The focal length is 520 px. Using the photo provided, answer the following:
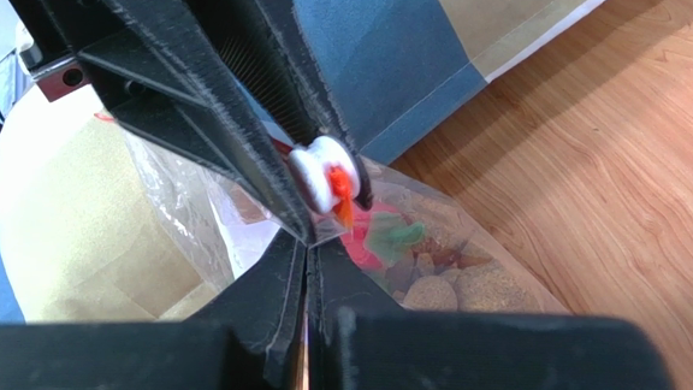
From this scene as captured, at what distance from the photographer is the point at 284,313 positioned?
8.4 centimetres

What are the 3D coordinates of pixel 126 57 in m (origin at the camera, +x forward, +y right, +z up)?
(0.129, -0.057, 0.036)

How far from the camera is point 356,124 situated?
33.6cm

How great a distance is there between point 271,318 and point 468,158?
332 mm

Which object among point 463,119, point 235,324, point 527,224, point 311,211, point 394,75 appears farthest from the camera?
point 463,119

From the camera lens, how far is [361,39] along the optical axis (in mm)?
315

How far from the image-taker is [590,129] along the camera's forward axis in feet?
1.192

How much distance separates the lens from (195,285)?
0.358 meters

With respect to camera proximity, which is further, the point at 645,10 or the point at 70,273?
the point at 645,10

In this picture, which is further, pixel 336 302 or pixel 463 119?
pixel 463 119

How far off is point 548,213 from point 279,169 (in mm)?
282

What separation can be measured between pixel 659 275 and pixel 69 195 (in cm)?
37.6

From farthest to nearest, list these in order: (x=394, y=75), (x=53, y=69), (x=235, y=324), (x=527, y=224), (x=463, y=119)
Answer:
(x=463, y=119)
(x=527, y=224)
(x=394, y=75)
(x=53, y=69)
(x=235, y=324)

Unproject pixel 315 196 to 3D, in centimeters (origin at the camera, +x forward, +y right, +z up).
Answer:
(11.8, -0.7, 0.0)

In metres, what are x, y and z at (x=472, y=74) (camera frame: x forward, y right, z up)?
(0.345, 0.082, 0.080)

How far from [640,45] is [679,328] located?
0.193 meters

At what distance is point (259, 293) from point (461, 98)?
0.283m

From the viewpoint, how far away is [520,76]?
403 millimetres

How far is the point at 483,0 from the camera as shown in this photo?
12.65 inches

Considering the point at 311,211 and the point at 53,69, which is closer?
the point at 311,211

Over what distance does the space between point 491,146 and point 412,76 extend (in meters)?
0.095

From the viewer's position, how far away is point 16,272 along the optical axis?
1.176ft

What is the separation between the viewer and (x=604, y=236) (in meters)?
0.332
